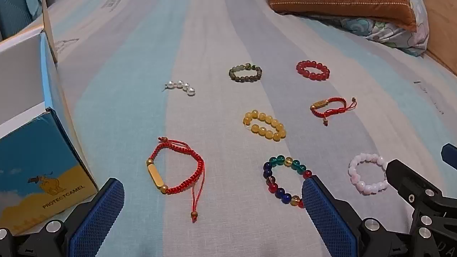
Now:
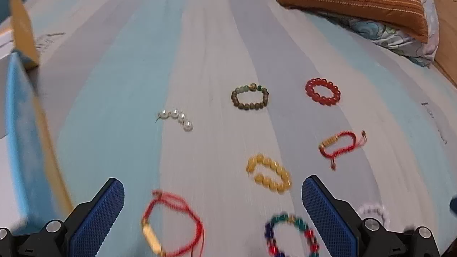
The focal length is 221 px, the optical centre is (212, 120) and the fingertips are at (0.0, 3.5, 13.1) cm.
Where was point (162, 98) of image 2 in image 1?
[167, 76]
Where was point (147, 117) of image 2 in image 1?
[155, 88]
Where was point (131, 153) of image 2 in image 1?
[141, 113]
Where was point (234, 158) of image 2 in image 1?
[231, 115]
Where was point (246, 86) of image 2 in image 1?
[242, 65]
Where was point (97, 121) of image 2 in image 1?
[111, 93]
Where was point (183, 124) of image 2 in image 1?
[186, 91]
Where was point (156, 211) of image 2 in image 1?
[161, 153]
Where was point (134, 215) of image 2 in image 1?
[141, 159]
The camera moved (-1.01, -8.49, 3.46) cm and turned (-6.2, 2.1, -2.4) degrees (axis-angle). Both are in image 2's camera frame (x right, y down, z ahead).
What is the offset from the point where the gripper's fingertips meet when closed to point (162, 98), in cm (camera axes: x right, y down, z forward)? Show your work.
Match in image 1: (167, 76)
Lens distortion: small
Without the rotation = (167, 76) rotated by (6.2, -2.1, 2.4) degrees = (160, 48)
Shift in y = 48 - 98 = -50 px
Pixels from centre = 48 - 120 = -72 px
Depth = (focal length * move down - pixels from centre * move ahead) / shift = (221 * (-8.49) - (-72) * 3.46) / (-50) = (-1876.29 - (-249.12)) / (-50) = -1627.17 / (-50) = 32.5 cm
Right of the camera: about -7.6 cm
Down from the camera: about -3.3 cm
Offset = (right, down, depth) - fingertips = (-7.6, -3.3, 32.5) - (0.0, 3.5, 13.1) = (-7.6, -6.8, 19.4) cm
Between the fingers? no
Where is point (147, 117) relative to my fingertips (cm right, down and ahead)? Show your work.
Match in image 1: (155, 88)
Lens distortion: small
Without the rotation = (155, 88) rotated by (6.2, -2.1, 2.4) degrees = (147, 60)
Shift in y = 60 - 117 = -57 px
Pixels from centre = 60 - 120 = -60 px
Depth = (focal length * move down - pixels from centre * move ahead) / shift = (221 * (-8.49) - (-60) * 3.46) / (-57) = (-1876.29 - (-207.6)) / (-57) = -1668.69 / (-57) = 29.3 cm
Right of the camera: about -8.9 cm
Down from the camera: about -0.3 cm
Offset = (right, down, depth) - fingertips = (-8.9, -0.3, 29.3) - (0.0, 3.5, 13.1) = (-8.9, -3.8, 16.2) cm
Between the fingers? no
